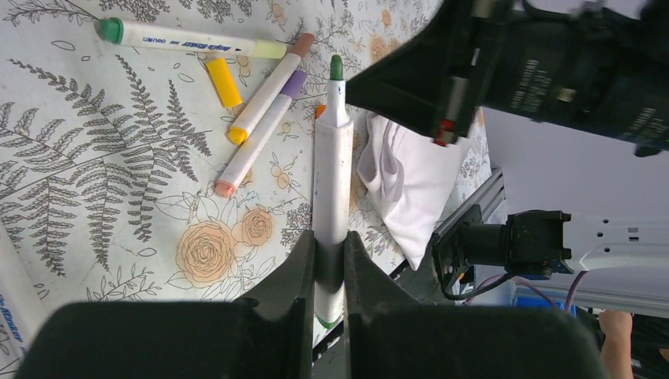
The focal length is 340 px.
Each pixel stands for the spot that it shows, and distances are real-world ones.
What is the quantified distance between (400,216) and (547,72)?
0.661 feet

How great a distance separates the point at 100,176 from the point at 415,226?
0.293 metres

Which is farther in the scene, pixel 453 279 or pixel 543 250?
pixel 453 279

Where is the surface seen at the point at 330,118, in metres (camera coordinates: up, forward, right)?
(0.023, 0.105, -0.002)

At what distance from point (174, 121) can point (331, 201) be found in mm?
134

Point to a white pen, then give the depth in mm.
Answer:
(332, 158), 110 mm

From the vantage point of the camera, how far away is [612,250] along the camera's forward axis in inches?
15.01

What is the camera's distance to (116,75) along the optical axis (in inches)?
6.97

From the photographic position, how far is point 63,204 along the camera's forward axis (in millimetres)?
157

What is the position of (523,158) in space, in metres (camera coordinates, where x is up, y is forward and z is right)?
(0.074, 0.735, 0.408)

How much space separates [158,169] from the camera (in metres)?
0.192

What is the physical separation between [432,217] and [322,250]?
313mm

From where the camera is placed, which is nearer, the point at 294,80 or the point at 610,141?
the point at 294,80

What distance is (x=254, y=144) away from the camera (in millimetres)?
233

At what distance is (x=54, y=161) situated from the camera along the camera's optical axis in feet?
0.512

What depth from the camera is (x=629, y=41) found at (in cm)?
16.2

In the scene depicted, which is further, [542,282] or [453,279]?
[542,282]

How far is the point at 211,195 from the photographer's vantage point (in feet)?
0.708
